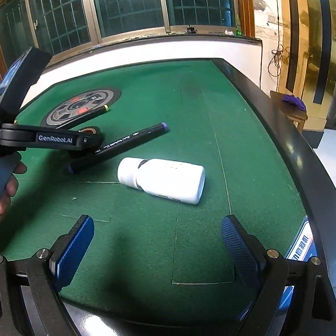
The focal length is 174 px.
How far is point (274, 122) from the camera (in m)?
0.20
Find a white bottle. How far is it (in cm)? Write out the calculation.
Location: (163, 180)
Edge pixels: (156, 196), (164, 159)
Size in pixels = sqrt((164 - 156)**2 + (196 - 159)**2) = 38 px
True size ~ 3.1 cm
Depth = focal length * true size / size in pixels = 174 * 3.1 / 38 = 14.2 cm
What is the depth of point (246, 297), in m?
0.08
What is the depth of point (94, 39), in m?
1.12
